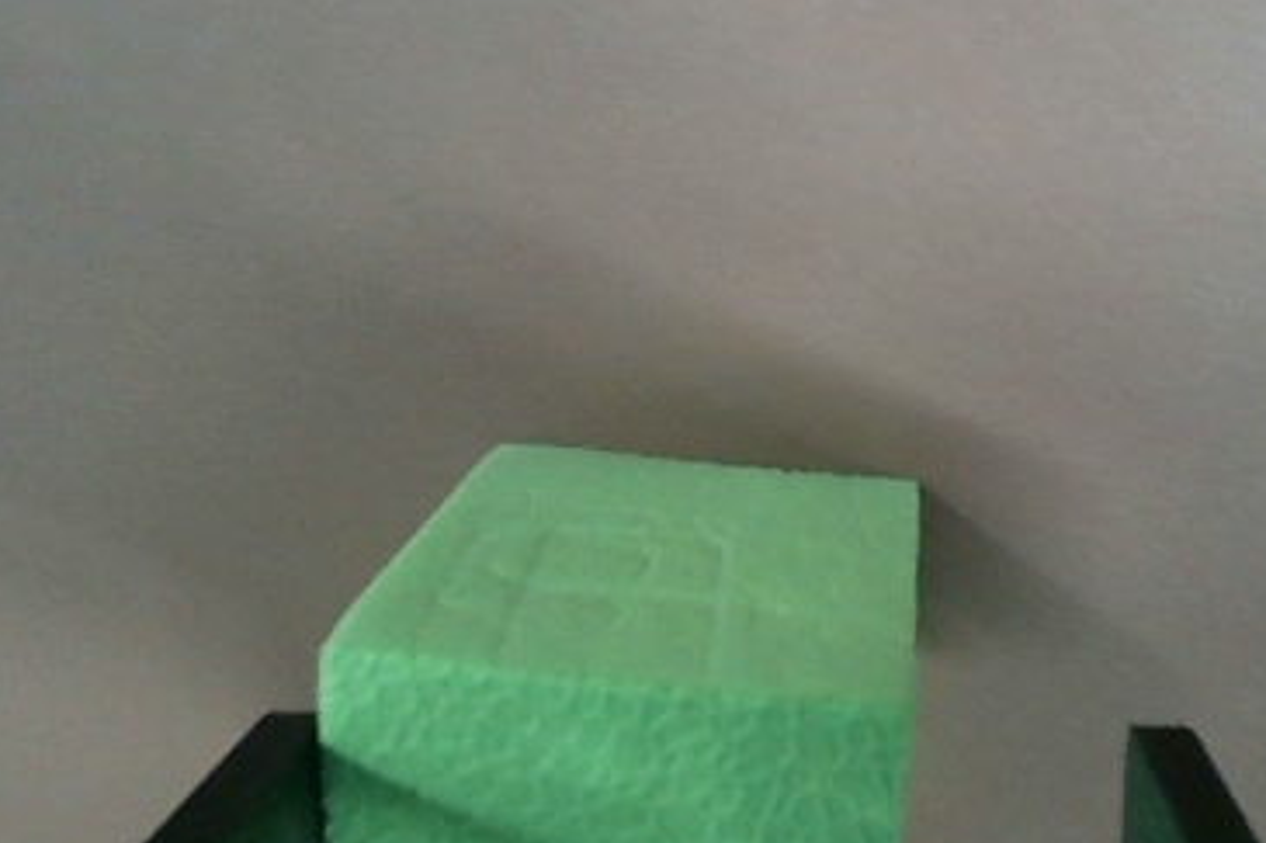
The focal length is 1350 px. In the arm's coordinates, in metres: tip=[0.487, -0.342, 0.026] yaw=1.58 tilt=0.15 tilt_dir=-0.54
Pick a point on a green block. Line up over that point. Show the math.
Green block: at (615, 702)
Spot straight below the gripper: (731, 793)
Gap right in the picture ≈ -0.007 m
Gap up in the picture ≈ 0.028 m
Picture right, in the arm's axes = (cos(yaw), sin(yaw)) = (cos(1.58), sin(1.58)) = (-0.009, 1.000)
Picture up, in the arm's axes = (-sin(yaw), cos(yaw)) = (-1.000, -0.009)
Move = gap right × picture right + gap up × picture up = -0.007 × (-0.009, 1.000) + 0.028 × (-1.000, -0.009) = (-0.028, -0.007) m
New position = tip + move = (0.487, -0.342) + (-0.028, -0.007) = (0.459, -0.349) m
Length of the move = √((-0.028)² + (-0.007)²) = 0.029 m
Lined up already (within 0.02 m)? 0.029 ≥ 0.02, so no
